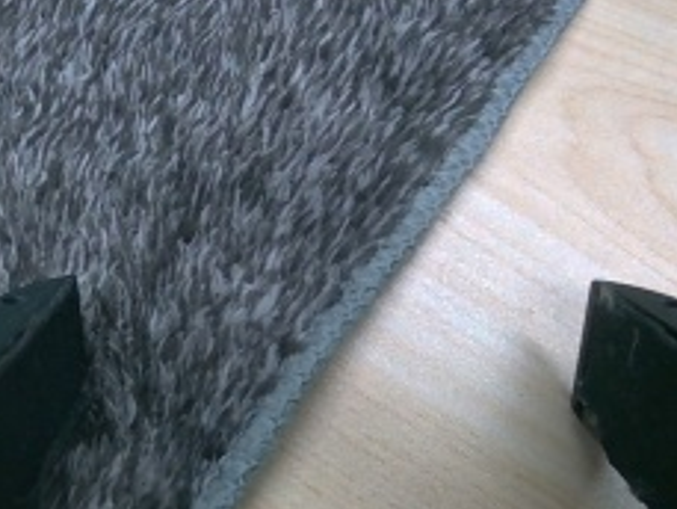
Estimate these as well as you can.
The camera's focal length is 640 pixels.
### Range to the spot at pixel (371, 25)?
4.6 inches.

### State how much farther from the camera the spot at pixel (640, 208) is than the mat @ (93, 108).
0.8 inches.

### How far is the mat @ (93, 108) located from the spot at pixel (601, 253)?
3.6 inches.

### What's the straight distance from the spot at pixel (368, 362) over to the spot at pixel (675, 19)?
4.0 inches.

### The spot at pixel (371, 25) and the spot at pixel (640, 208): distance?
2.3 inches.

### depth check: the spot at pixel (427, 176) vs the spot at pixel (675, 19), which is farther
The spot at pixel (675, 19).

